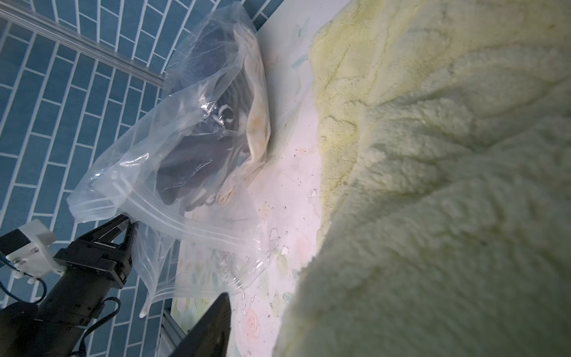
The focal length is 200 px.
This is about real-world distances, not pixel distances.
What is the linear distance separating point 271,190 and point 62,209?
61.1cm

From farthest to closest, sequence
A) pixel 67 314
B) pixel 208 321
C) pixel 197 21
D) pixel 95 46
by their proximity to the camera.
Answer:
pixel 95 46
pixel 197 21
pixel 67 314
pixel 208 321

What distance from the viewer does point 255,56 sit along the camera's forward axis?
34.9 centimetres

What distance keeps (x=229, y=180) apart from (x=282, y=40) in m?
0.284

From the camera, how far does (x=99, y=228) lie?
0.281 metres

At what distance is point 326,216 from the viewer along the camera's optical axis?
9.85 inches

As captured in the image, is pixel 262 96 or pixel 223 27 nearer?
pixel 262 96

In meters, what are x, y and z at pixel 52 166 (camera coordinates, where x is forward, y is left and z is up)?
(0.536, 0.632, 0.046)

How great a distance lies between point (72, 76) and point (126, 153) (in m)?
0.629

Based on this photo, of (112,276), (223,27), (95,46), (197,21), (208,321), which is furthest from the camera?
(95,46)

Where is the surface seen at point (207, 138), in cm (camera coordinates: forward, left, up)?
(30.6, 12.3, 6.5)

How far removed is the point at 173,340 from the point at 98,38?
84.9cm

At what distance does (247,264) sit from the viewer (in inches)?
14.51

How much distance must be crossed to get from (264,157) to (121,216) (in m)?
0.231

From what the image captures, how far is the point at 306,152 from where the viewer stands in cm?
30.3

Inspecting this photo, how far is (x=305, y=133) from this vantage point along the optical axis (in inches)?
12.25

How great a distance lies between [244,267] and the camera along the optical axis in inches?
14.76

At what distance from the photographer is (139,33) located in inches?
22.44

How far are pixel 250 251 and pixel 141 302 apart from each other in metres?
0.537

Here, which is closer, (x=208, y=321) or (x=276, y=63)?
(x=208, y=321)

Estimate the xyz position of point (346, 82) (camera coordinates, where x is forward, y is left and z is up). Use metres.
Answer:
(0.249, -0.073, 0.118)

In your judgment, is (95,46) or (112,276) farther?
(95,46)

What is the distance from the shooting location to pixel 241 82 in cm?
32.2
